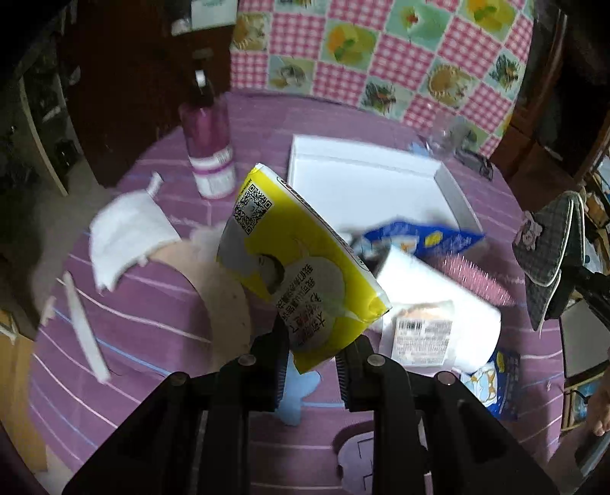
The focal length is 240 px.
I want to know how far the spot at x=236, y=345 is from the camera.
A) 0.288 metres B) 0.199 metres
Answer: B
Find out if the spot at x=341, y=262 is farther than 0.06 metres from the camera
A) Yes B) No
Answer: A
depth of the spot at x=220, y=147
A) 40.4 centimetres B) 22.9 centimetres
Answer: B
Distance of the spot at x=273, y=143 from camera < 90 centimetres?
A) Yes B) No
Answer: A
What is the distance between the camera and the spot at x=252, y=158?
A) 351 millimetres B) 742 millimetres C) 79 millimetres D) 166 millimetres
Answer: A
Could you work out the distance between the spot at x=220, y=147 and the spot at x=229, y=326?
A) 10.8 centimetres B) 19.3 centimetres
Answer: B
